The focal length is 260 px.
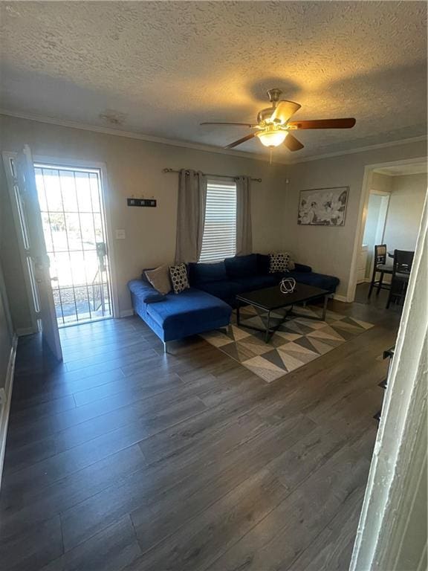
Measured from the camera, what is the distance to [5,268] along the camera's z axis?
3.19 m

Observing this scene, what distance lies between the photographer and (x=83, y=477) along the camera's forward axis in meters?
1.62

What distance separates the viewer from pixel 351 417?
2.11 m

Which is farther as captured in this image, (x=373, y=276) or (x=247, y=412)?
(x=373, y=276)

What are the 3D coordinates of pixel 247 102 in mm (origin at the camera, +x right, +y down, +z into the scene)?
(333, -1836, 2623)

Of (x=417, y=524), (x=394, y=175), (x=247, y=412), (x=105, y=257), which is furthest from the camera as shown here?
(x=394, y=175)

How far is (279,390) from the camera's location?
2.43 metres

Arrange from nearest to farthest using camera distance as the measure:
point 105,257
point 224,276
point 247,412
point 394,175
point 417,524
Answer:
1. point 417,524
2. point 247,412
3. point 105,257
4. point 224,276
5. point 394,175

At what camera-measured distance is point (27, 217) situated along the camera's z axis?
2695 millimetres

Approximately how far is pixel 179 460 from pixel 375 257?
209 inches

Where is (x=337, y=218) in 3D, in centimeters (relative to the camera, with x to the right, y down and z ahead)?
(229, -124, 482)

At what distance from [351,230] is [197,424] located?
13.8ft

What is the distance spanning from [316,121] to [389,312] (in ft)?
11.3

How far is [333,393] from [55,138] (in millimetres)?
4213

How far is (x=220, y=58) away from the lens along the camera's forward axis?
1870 millimetres

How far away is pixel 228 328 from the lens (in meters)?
3.68

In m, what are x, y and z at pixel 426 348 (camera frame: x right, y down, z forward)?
(0.37, 0.11, 0.45)

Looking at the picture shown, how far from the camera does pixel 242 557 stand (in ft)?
4.12

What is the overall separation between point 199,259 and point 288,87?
2.88m

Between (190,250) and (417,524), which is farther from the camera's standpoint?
(190,250)

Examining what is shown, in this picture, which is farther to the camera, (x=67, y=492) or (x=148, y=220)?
(x=148, y=220)

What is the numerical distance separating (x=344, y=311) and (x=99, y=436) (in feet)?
13.0

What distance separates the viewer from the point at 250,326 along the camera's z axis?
377 centimetres
